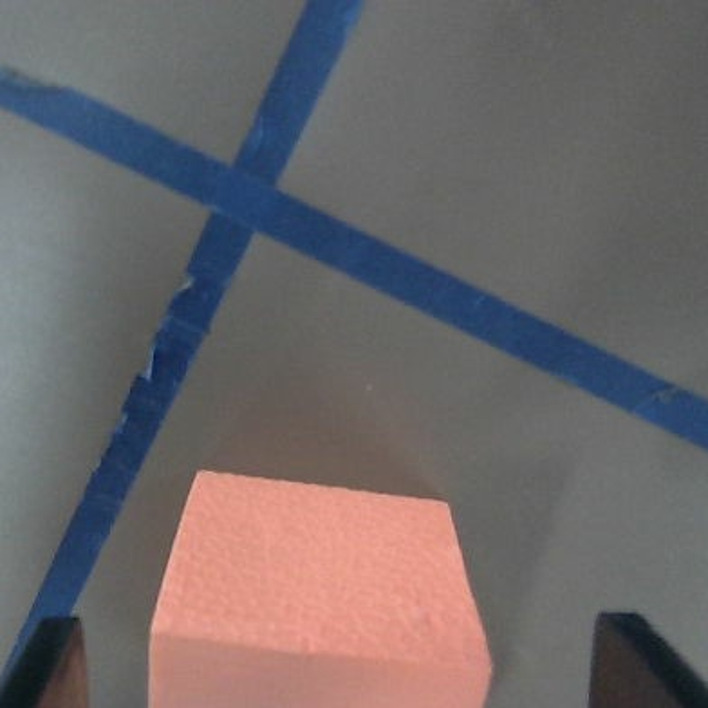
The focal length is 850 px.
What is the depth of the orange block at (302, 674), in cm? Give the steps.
True size ≈ 5.8 cm
Edge pixels: (151, 668), (487, 683)
Apparent size = √((487 - 151)² + (683 - 668)²) = 336 px
Distance from the camera = focal length · true size / apparent size = 850 · 5.8 / 336 = 14.7 cm
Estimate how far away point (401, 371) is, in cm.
18.6
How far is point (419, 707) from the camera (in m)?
0.15
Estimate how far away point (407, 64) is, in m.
0.16
